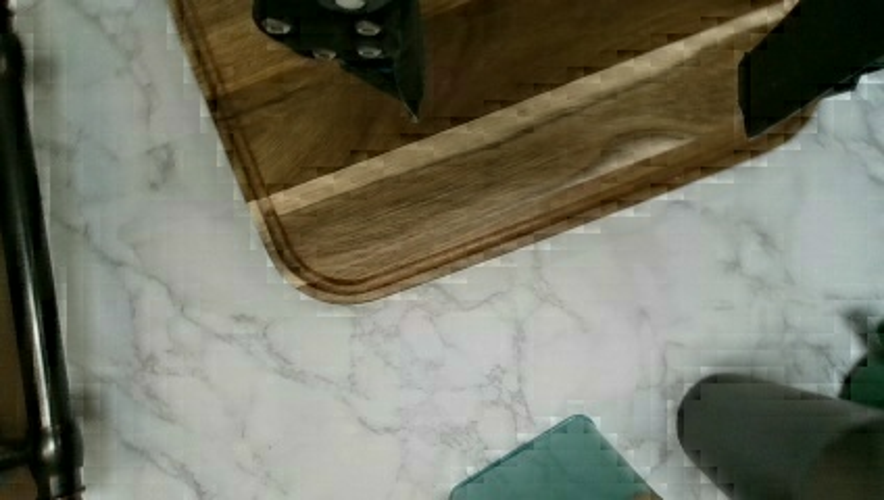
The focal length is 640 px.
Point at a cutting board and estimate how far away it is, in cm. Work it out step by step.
Pixel: (580, 117)
Opposite edges: (228, 152), (764, 152)
Apparent size = 764 - 228 = 536 px
Actual size ~ 35.3 cm
Distance = focal length * actual size / apparent size = 640 * 35.3 / 536 = 42.1 cm
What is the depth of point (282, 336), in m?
0.436
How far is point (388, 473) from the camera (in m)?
0.435
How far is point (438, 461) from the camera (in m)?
0.435
